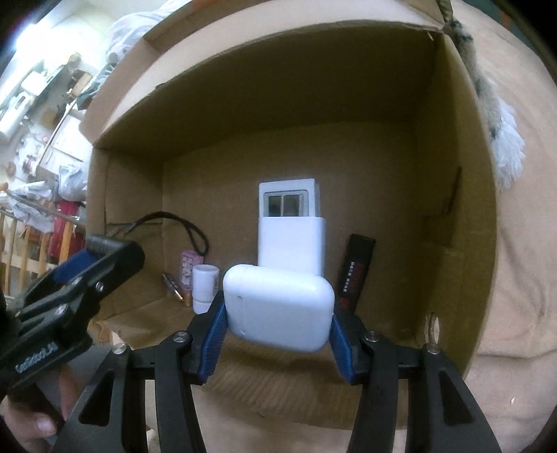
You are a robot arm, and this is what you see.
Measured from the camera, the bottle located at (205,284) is 19 cm away.
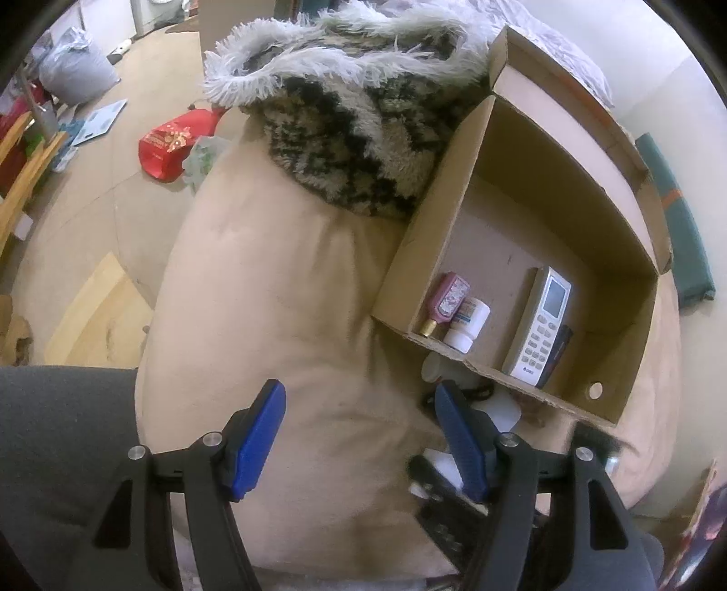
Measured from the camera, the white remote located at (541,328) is 24 cm away.
